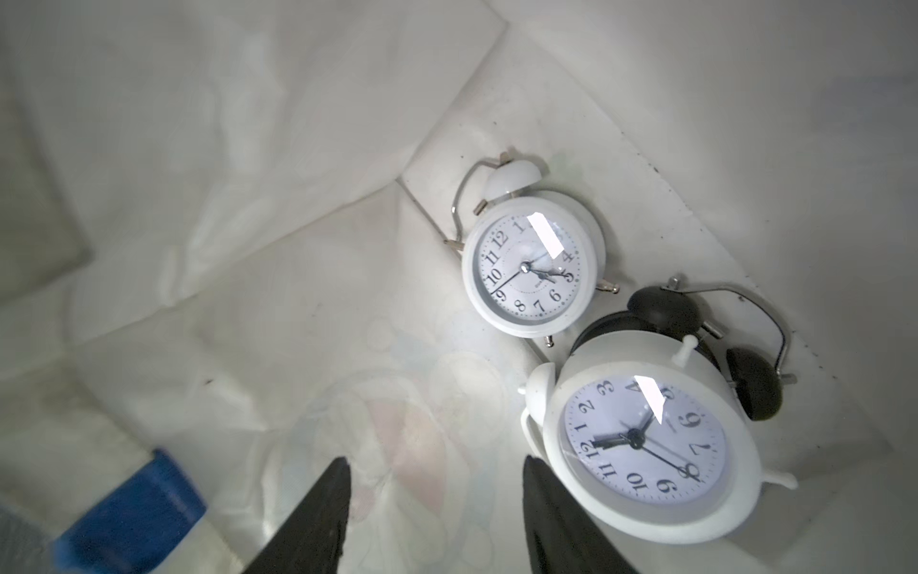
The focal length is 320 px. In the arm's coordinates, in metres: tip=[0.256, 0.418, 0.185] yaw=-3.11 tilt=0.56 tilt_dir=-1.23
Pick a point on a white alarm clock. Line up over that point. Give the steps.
White alarm clock: at (636, 427)
Where the gripper would land: (486, 374)
Offset right in the image ≈ 0.082 m
Offset up in the image ≈ -0.012 m
Image right, in the arm's axes = (cos(yaw), sin(yaw)) = (cos(-3.11), sin(-3.11)) = (-1.000, -0.032)
Image up, in the arm's axes = (-sin(yaw), cos(yaw)) = (0.032, -1.000)
Move = offset right × image right + offset up × image up = 0.082 × (-1.000, -0.032) + (-0.012) × (0.032, -1.000) = (-0.082, 0.009) m
Target = tip + move = (0.256, 0.418) + (-0.082, 0.009) = (0.174, 0.427) m
Distance to move = √((-0.082)² + 0.009²) = 0.082 m
Lined up before the move (within 0.02 m)? 0.082 ≥ 0.02, so no
